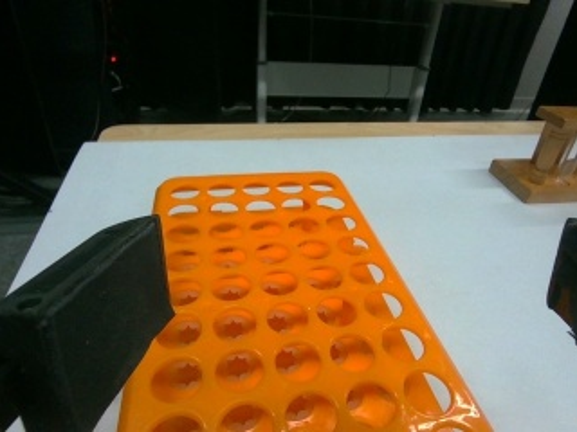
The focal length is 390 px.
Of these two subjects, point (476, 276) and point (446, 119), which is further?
point (446, 119)

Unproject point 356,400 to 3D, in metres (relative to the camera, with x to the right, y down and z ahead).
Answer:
(0.025, 0.069, 0.143)

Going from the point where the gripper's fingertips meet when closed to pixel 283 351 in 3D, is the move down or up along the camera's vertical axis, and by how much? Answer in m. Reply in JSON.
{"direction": "down", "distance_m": 0.048}

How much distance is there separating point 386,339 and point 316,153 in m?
0.283

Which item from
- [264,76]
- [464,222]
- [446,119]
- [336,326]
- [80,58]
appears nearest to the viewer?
[336,326]

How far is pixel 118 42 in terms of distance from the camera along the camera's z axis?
187.9 centimetres

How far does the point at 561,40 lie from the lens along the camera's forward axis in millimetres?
1364

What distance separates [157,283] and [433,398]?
0.373 feet

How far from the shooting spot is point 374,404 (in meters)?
0.141

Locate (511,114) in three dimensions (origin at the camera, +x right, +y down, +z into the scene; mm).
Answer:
(1495, -685, 2505)

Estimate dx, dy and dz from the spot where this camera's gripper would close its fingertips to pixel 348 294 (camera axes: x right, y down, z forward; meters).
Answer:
(0.010, 0.030, 0.072)

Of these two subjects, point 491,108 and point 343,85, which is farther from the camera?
point 491,108

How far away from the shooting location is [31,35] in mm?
1169

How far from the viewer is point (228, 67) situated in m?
2.091

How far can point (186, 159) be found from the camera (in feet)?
1.303

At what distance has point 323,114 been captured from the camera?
7.364 ft

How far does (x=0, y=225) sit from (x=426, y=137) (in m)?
1.373

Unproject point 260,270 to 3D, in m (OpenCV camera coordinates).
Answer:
(-0.013, 0.027, 0.197)

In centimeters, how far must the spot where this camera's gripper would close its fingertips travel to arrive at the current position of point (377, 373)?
6.7

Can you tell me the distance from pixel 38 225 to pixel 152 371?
1393mm

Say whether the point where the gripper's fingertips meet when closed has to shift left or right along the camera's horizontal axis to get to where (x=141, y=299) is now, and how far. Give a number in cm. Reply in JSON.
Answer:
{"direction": "left", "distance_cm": 4.8}

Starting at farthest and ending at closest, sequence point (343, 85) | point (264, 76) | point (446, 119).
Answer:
point (446, 119) → point (343, 85) → point (264, 76)

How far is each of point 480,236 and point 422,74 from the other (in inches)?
66.45

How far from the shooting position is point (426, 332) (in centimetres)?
16.6

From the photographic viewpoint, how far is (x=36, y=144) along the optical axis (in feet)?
4.289

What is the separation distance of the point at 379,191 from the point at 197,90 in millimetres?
1543

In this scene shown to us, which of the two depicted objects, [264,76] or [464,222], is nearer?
[464,222]
